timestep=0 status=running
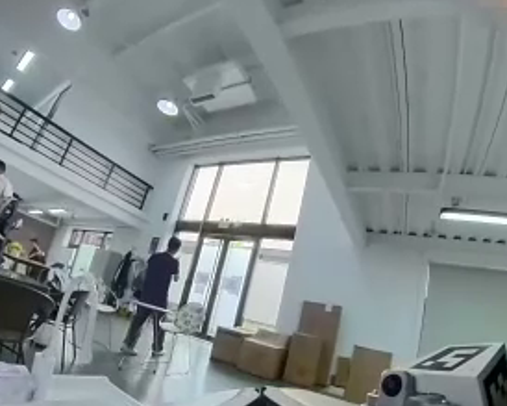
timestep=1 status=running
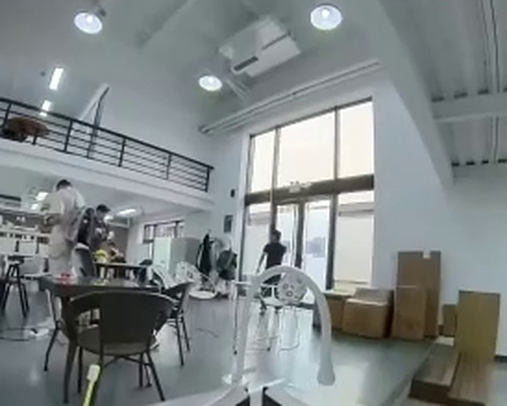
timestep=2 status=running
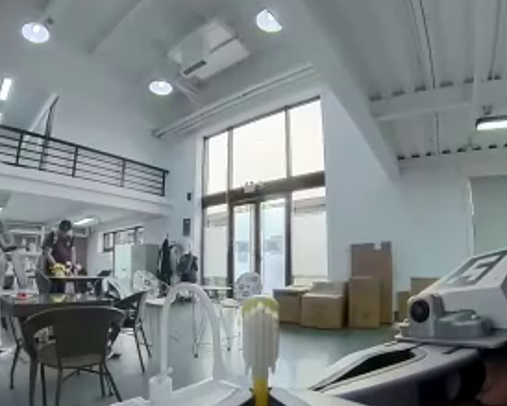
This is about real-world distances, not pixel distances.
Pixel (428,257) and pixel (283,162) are 3.3 m apart.
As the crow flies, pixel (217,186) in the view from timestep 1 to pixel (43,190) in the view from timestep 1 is 4.2 m.
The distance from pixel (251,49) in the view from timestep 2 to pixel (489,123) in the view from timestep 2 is 4.9 m.
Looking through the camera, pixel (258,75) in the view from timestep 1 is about 6.6 m away.
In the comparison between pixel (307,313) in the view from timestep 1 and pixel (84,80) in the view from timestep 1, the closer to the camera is pixel (307,313) in the view from timestep 1.
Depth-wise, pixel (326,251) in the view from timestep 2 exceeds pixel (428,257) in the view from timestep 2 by 1.3 m.
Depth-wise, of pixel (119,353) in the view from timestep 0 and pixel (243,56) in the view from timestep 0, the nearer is pixel (119,353) in the view from timestep 0.
